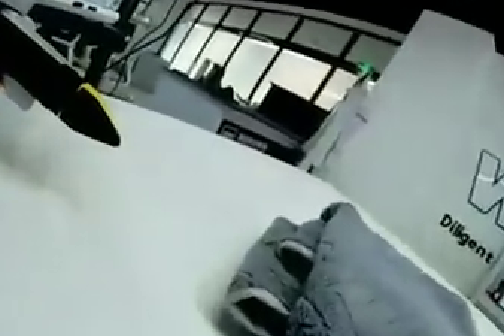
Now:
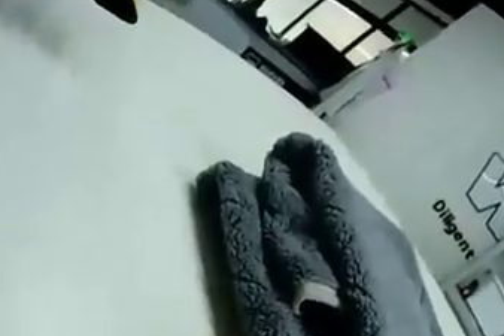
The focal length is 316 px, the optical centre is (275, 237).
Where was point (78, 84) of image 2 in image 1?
[77, 218]
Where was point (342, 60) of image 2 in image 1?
[313, 108]
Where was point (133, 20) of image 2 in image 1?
[116, 142]
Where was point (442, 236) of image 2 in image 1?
[457, 249]
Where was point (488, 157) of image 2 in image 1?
[477, 158]
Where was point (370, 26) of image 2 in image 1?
[330, 66]
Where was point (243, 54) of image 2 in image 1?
[219, 129]
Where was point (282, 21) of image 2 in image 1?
[247, 85]
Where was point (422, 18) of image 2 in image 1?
[376, 43]
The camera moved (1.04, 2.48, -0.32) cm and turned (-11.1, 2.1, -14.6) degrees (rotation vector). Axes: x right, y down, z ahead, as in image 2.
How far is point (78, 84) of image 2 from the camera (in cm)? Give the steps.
Same point in image 1: (77, 218)
Lens distortion: too large to triangulate
Estimated depth ≈ 15.5 cm
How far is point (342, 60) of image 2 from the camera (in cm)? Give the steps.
Same point in image 1: (313, 108)
Lens distortion: too large to triangulate
Estimated depth ≈ 304.4 cm
